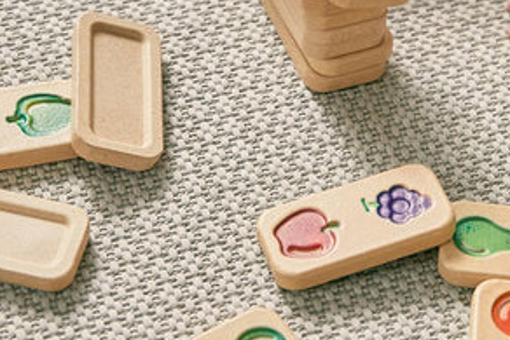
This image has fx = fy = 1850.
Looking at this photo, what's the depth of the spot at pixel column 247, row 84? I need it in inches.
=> 31.4 in
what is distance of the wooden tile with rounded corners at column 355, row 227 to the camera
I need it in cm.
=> 74.5 cm
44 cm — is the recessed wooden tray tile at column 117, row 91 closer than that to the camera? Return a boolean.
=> False
